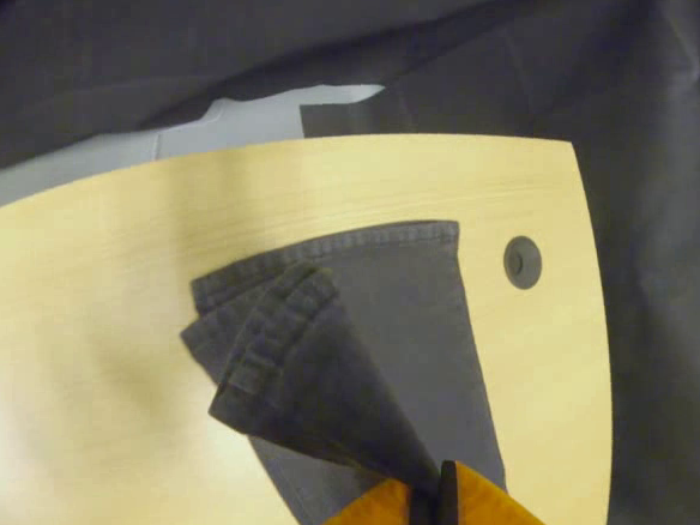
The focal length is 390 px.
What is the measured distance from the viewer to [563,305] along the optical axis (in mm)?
418

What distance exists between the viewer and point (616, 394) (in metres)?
0.59

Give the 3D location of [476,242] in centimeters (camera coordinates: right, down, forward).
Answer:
(12.8, -2.5, 37.4)

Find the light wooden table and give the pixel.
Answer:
(66,344)

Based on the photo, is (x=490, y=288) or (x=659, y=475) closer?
(x=490, y=288)

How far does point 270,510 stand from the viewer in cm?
27.0

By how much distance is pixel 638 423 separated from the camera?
53.6cm

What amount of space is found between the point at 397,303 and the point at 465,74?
98.2 cm

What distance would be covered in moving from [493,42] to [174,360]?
108.5 cm

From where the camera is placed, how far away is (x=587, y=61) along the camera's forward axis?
621 millimetres

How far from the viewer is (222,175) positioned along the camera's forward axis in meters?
0.29

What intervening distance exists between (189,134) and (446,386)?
1222mm

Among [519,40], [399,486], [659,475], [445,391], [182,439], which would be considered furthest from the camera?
[519,40]

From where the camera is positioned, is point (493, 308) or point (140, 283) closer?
point (140, 283)

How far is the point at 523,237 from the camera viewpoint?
0.40 m

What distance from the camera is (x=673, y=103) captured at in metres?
0.46

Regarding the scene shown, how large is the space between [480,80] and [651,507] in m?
1.34

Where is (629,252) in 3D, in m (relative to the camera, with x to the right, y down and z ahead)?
(0.520, -0.036, 0.578)
